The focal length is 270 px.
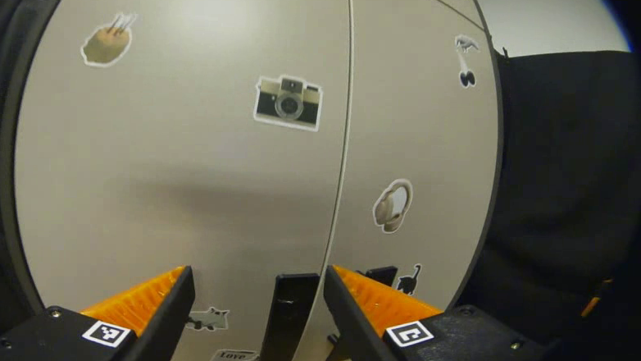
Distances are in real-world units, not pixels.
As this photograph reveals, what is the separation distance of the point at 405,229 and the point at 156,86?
0.862ft

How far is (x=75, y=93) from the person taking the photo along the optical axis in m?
0.109

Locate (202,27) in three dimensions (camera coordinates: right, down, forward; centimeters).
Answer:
(-7.8, -12.2, 14.1)

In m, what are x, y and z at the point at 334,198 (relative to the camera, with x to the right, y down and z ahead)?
(0.011, 0.016, 0.211)

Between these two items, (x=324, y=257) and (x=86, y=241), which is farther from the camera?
(x=324, y=257)

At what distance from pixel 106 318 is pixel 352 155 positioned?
7.93 inches

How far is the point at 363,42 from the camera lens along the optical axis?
0.201 m

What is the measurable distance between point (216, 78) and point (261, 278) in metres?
0.178

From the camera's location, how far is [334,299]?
0.137m

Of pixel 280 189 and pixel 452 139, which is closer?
pixel 280 189

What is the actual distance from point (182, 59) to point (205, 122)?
0.054 metres

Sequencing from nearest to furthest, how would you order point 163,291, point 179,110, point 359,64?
point 163,291
point 179,110
point 359,64

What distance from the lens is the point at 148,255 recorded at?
0.154m

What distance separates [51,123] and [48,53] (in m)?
0.063

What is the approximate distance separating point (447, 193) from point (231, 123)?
0.812 ft

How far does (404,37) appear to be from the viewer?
222mm

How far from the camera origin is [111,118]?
12.6 cm

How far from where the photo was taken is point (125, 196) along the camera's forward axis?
0.140 metres

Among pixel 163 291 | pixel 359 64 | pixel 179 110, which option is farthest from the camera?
pixel 359 64

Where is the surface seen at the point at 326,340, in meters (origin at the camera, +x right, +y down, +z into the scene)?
(0.020, 0.212, 0.255)

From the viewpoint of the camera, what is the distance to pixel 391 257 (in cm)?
26.0

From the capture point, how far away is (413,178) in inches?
9.84
